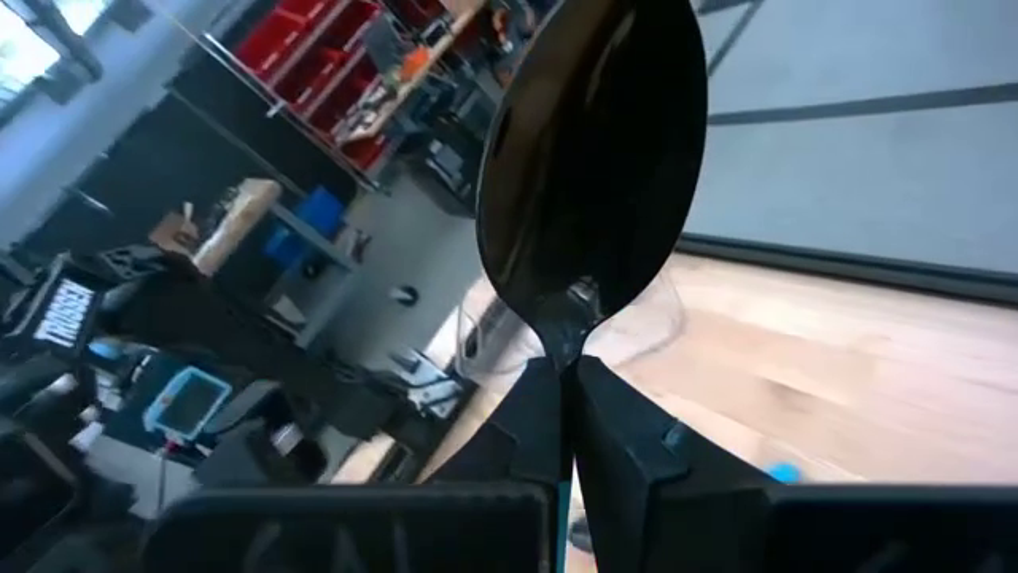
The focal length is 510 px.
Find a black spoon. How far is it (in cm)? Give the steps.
Location: (595, 144)
Edges: (486, 154), (690, 205)
Apparent span = √((690 - 486)² + (205 - 154)²) = 210 px
True span ≈ 4.6 cm
Depth = focal length · true span / apparent span = 510 · 4.6 / 210 = 11.2 cm
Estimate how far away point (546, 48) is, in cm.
9.8
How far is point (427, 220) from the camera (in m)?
3.49
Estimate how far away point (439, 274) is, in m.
2.87
